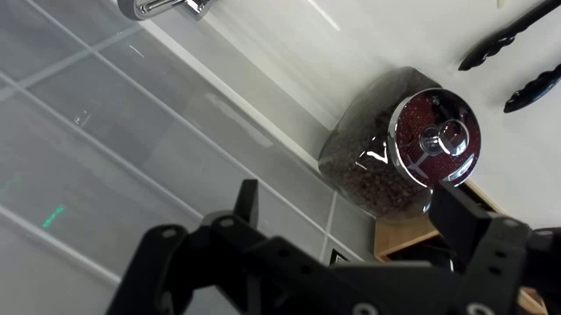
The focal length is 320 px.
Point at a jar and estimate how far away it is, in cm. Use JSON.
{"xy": [402, 145], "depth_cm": 39.7}
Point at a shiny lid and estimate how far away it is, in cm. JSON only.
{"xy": [435, 134], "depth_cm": 40.3}
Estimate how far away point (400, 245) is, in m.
0.500
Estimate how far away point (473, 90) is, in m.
0.502
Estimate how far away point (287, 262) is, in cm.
8.7
